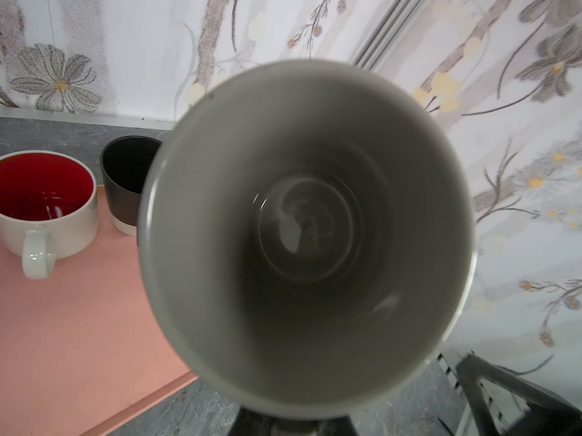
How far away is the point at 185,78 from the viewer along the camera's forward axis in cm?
46.6

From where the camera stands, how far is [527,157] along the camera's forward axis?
0.448 m

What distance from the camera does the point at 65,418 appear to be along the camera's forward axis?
22.8 cm

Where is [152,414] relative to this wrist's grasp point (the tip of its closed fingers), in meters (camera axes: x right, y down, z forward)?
(-0.147, 0.143, 0.166)

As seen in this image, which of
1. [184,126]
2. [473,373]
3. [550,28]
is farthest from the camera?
[550,28]

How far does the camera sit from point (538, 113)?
1.407 ft

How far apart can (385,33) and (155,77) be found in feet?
1.718

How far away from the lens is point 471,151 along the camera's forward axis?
0.508 metres

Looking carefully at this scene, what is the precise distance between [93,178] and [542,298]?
752 mm

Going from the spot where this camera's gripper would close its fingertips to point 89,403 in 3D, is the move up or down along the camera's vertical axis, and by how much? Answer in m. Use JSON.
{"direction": "down", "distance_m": 0.118}

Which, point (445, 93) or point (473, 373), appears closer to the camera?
point (473, 373)

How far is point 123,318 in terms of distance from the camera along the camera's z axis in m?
0.286

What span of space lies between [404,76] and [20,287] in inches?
29.43

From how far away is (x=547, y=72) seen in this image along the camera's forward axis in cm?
41.3

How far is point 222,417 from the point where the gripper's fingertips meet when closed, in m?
0.270

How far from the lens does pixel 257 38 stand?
1.563 ft

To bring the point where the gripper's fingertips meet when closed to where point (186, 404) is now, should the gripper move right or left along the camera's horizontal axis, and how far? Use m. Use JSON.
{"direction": "left", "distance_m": 0.119}

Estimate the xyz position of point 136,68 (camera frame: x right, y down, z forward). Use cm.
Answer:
(-26.2, -23.8, 41.5)

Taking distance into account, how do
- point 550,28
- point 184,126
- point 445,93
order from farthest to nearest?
point 445,93 → point 550,28 → point 184,126

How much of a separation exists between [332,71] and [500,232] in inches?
23.95

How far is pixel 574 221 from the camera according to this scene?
1.372ft

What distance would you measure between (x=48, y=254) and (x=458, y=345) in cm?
77.0

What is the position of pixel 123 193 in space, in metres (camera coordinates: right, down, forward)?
(-0.180, -0.024, 0.264)

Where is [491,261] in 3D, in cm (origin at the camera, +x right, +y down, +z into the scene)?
(42.8, 8.6, 51.3)

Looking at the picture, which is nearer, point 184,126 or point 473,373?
point 184,126

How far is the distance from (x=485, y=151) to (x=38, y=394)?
0.738 meters

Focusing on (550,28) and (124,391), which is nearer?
(124,391)
